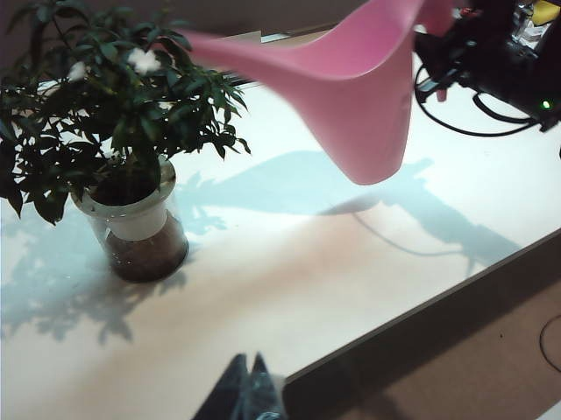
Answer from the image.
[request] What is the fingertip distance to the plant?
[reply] 286 mm.
